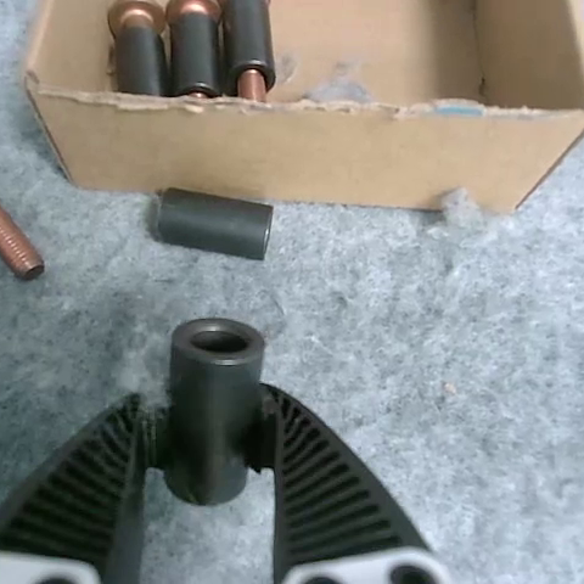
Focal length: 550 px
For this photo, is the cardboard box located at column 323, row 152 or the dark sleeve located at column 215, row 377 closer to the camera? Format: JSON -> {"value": "dark sleeve"}
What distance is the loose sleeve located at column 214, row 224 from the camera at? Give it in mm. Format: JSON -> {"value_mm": 166}
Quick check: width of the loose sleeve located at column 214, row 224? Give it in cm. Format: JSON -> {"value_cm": 1.7}
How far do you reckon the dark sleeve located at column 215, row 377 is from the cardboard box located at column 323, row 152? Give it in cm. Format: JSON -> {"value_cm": 8.4}
